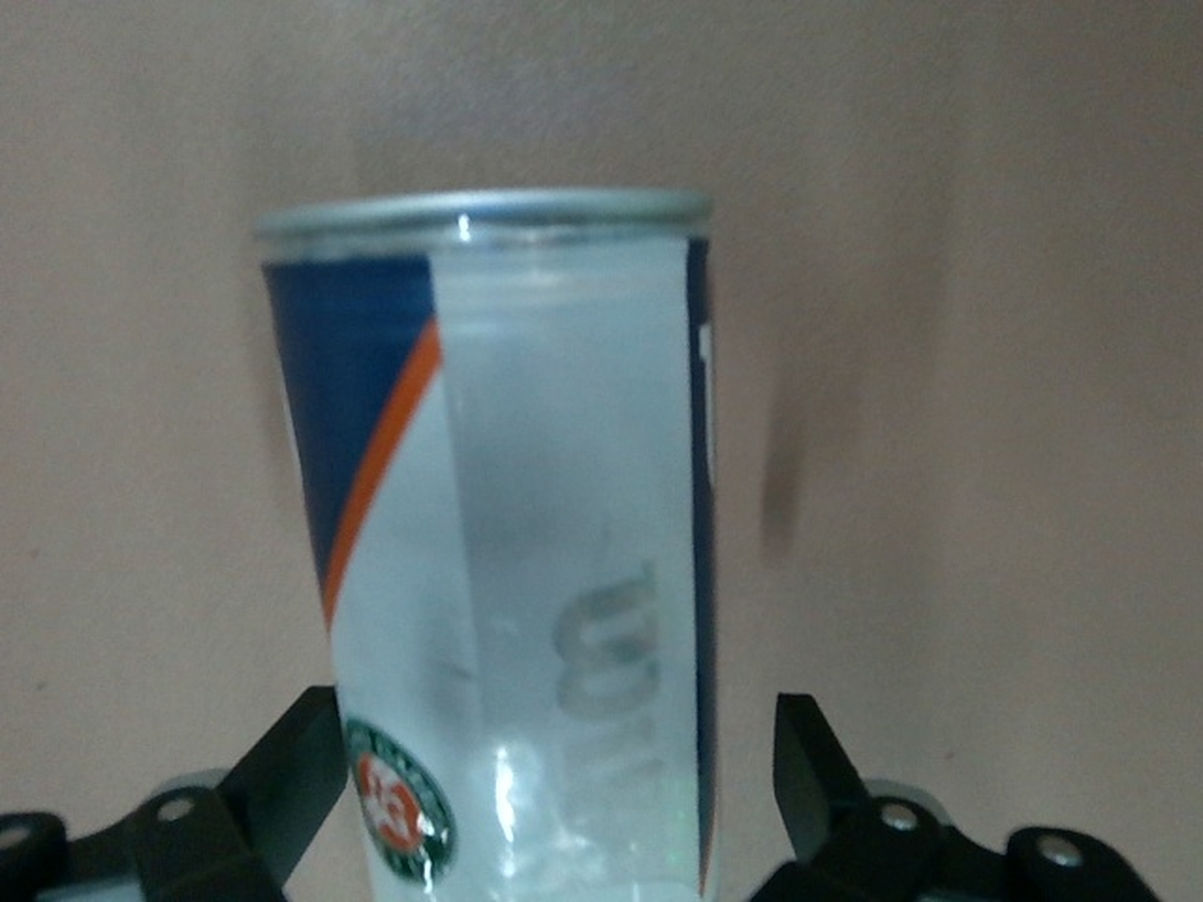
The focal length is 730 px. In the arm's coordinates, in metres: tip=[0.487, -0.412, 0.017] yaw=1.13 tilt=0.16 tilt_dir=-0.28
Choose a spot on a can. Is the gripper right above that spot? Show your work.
Can: pixel (495, 352)
Where the gripper would land: (565, 671)
Gap right in the picture: about -0.004 m
Gap up in the picture: about 0.091 m
Picture right, in the arm's axes = (cos(yaw), sin(yaw)) = (cos(1.13), sin(1.13)) = (0.427, 0.904)
Picture up, in the arm's axes = (-sin(yaw), cos(yaw)) = (-0.904, 0.427)
Move = gap right * picture right + gap up * picture up = -0.004 * (0.427, 0.904) + 0.091 * (-0.904, 0.427) = (-0.084, 0.035) m
Target = tip + move = (0.487, -0.412) + (-0.084, 0.035) = (0.403, -0.377) m
Distance to move = sqrt((-0.084)^2 + 0.035^2) = 0.091 m
Lined up (within 0.02 m)? 0.091 >= 0.02, so no
